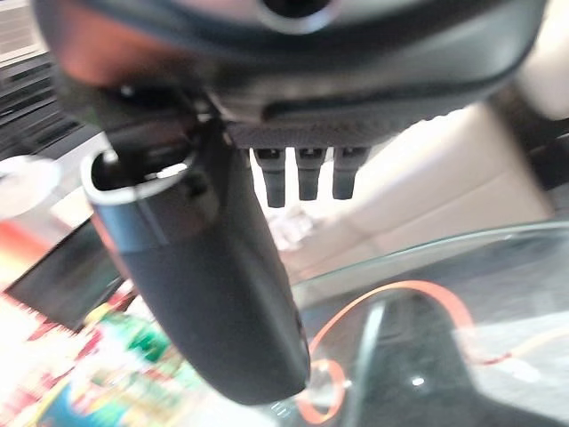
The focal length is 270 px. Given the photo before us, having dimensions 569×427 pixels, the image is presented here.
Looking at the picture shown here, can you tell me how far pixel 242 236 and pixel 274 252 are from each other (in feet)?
0.053

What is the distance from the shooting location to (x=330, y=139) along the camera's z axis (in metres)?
0.064

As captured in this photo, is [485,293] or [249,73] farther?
[485,293]

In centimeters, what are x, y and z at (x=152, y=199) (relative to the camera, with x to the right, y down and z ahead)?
(-2.4, -0.4, 4.9)

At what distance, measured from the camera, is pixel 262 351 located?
7.8 centimetres

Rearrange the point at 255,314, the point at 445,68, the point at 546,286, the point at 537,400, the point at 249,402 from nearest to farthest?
1. the point at 445,68
2. the point at 255,314
3. the point at 249,402
4. the point at 537,400
5. the point at 546,286

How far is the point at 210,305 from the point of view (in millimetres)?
65

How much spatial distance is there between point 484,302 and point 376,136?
0.707ft

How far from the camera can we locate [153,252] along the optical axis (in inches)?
2.15

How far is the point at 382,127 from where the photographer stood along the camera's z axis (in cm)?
5.6

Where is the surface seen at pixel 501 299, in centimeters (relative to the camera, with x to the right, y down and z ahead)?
(16.3, 6.0, 19.9)

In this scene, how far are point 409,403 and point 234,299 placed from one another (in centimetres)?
20.9

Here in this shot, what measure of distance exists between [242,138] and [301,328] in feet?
0.220

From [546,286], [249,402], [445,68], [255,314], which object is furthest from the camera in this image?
[546,286]

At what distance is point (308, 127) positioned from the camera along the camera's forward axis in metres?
0.056

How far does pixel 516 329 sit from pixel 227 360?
203 millimetres

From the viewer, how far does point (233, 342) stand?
73mm

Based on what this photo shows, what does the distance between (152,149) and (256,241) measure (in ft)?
0.098

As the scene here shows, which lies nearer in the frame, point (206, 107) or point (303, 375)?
point (206, 107)

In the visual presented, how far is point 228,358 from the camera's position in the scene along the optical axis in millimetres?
76

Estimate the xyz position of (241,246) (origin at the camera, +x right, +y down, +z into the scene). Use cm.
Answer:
(-0.9, 0.6, 6.1)

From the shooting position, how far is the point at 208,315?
0.066m

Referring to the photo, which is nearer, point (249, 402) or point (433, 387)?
point (249, 402)
